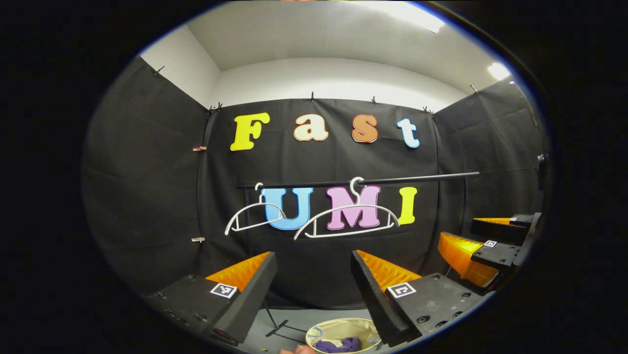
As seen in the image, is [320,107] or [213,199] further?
[320,107]

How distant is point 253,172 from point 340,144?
62.6cm

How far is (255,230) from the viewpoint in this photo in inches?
37.10

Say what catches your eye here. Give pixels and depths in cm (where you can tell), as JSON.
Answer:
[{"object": "dark rail", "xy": [364, 182], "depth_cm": 47.5}, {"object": "smaller hanger", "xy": [254, 216]}, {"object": "larger hanger", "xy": [347, 220]}]

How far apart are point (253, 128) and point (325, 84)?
0.795 metres

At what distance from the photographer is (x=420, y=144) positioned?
3.417ft

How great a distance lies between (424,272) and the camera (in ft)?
2.862

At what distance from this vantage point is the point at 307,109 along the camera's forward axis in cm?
106.7

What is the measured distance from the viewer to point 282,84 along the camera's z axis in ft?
3.881

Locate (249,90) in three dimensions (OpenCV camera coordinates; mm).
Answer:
(-603, -957, 1179)

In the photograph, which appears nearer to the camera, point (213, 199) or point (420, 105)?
point (213, 199)

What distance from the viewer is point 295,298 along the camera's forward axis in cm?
87.0

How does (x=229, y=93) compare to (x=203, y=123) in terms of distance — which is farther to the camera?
(x=229, y=93)

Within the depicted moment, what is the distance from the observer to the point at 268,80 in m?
1.195

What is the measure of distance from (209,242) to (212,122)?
3.460 ft

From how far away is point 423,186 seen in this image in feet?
3.204

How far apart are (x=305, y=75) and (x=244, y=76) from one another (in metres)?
0.707

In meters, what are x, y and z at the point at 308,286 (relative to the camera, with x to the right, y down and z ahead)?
(-0.034, 0.874, 0.882)
